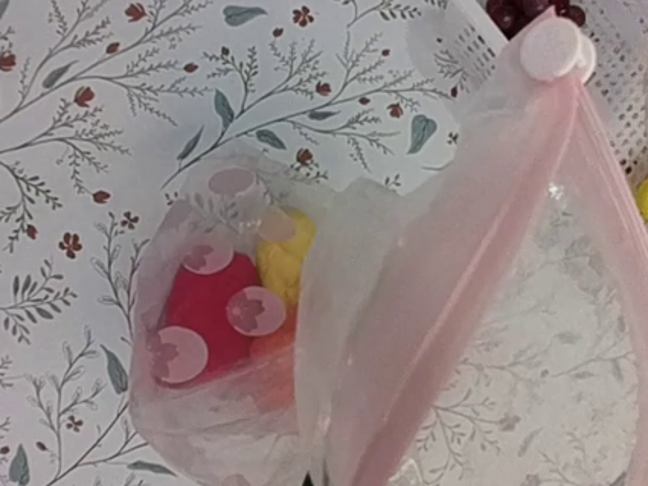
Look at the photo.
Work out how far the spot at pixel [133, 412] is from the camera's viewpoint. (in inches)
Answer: approx. 12.7 in
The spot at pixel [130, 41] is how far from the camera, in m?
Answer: approx. 0.342 m
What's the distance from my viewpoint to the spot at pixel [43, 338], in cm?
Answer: approx. 32.1 cm
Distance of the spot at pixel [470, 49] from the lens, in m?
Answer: approx. 0.393 m
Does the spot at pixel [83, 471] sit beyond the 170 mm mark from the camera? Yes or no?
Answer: yes
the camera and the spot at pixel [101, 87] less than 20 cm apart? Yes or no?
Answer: no
